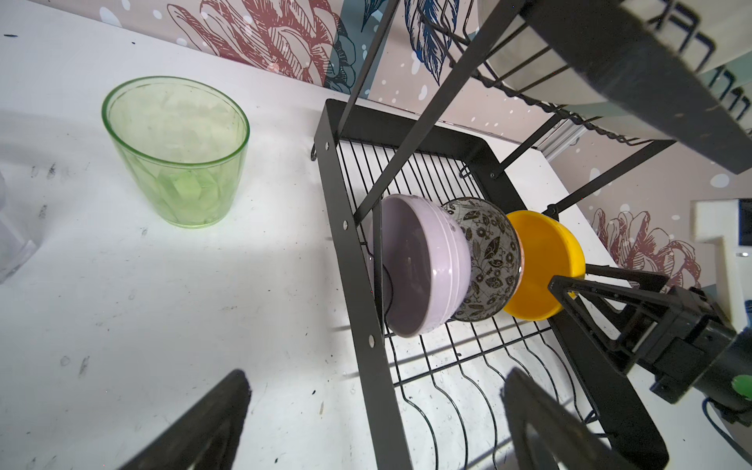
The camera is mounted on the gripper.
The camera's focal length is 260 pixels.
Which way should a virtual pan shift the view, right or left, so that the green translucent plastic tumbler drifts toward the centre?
Left.

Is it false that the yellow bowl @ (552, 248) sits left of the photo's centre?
Yes.

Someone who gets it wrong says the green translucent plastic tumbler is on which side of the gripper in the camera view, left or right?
Right.

